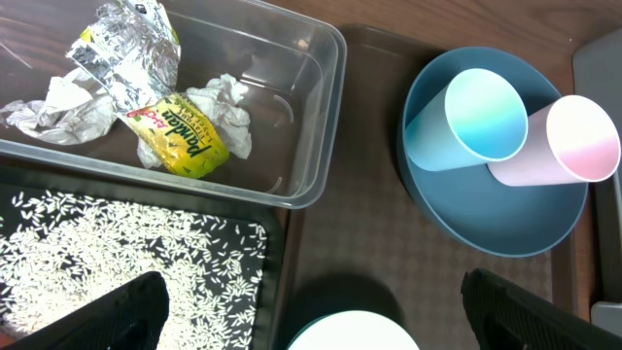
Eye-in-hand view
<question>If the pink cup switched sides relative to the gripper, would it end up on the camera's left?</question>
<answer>Yes</answer>
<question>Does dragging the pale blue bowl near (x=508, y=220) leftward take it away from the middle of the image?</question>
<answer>No</answer>
